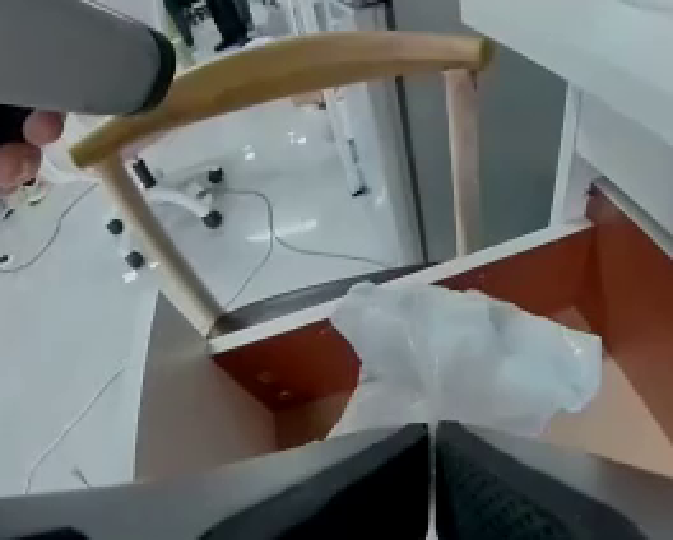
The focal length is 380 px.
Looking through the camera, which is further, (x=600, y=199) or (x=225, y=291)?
(x=225, y=291)

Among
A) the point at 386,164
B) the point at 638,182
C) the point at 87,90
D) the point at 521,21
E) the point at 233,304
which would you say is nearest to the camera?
the point at 87,90

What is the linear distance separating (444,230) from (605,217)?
0.582 meters

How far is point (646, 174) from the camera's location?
138 millimetres

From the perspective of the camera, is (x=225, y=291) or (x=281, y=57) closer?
(x=281, y=57)

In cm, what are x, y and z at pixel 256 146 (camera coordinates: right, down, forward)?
(-37.9, -55.6, 174.0)

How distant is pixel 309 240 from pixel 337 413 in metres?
0.955

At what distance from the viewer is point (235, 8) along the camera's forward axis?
3264 mm

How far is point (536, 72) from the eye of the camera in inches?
22.19

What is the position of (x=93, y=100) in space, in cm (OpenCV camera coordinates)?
(-6.3, -4.1, 8.9)

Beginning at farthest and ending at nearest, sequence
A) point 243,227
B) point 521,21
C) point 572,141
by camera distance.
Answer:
point 243,227 → point 572,141 → point 521,21

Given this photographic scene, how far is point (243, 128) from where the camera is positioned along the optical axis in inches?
75.13

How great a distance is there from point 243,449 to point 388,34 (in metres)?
0.346

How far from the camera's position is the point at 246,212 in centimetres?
141.7

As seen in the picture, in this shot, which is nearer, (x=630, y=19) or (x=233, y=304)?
(x=630, y=19)

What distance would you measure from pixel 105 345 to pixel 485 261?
124.3 cm

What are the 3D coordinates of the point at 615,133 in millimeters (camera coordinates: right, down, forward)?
(136, -68, 151)

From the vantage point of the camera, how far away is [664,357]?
184mm

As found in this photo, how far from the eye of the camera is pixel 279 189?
1.460m

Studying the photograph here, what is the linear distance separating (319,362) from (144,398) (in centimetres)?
12.9

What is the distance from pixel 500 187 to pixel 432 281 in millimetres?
596

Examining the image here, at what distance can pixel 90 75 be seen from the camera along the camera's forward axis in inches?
3.32

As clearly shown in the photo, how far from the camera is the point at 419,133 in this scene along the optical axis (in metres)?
0.619
